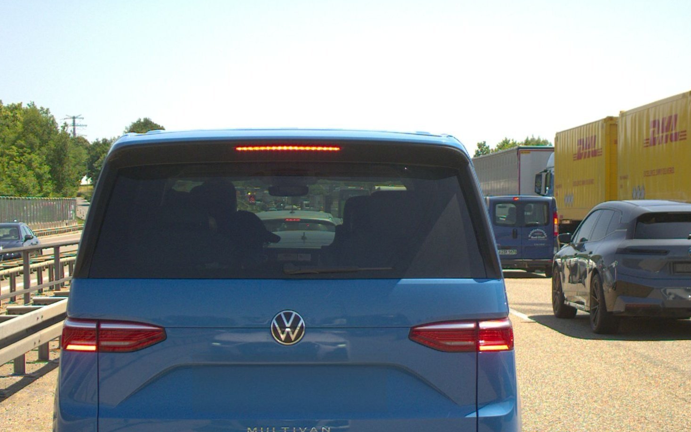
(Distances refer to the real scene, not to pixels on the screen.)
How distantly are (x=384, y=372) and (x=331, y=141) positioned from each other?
97 centimetres

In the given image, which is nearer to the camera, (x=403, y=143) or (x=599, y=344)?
(x=403, y=143)

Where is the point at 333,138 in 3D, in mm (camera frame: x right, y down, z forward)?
(-50, -311, 6509)

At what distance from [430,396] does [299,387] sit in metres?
0.50

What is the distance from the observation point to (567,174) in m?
49.2

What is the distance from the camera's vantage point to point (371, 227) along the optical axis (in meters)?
6.18

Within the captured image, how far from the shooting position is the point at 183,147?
6151mm

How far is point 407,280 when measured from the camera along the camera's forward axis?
6.12m

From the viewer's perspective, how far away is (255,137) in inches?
264

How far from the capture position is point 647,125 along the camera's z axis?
38.4 m

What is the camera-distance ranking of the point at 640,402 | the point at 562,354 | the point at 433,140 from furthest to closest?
1. the point at 562,354
2. the point at 640,402
3. the point at 433,140

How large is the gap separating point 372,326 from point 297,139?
3.12 feet

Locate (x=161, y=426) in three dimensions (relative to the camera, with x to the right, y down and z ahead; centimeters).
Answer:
(-70, 79, 608)

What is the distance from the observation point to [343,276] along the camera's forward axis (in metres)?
6.63

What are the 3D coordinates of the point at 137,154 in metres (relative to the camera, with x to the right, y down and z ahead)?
(-0.78, -0.23, 6.05)

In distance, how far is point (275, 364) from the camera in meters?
6.06

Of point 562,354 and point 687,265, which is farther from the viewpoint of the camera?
point 687,265

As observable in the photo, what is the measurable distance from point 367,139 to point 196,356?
47.1 inches

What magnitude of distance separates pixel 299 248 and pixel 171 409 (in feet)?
2.54

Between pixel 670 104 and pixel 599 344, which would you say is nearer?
pixel 599 344

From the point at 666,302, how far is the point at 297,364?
14.0 meters

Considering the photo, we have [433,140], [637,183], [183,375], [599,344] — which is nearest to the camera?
[183,375]

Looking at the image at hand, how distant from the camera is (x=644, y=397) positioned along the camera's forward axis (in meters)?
13.5
